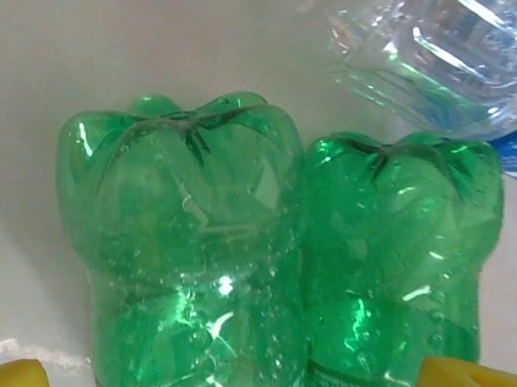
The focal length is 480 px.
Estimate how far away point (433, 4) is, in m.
0.111
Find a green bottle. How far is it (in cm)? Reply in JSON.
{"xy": [183, 206], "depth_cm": 10.1}
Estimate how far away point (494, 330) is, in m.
0.227
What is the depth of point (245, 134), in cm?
10.9
